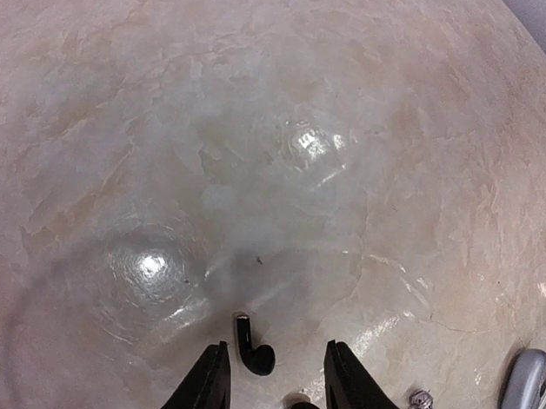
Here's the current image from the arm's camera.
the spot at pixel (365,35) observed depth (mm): 206
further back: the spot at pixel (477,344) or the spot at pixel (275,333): spot at pixel (477,344)
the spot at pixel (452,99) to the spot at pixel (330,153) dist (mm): 133
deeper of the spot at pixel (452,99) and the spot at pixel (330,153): spot at pixel (452,99)
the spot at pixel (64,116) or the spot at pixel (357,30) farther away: spot at pixel (357,30)
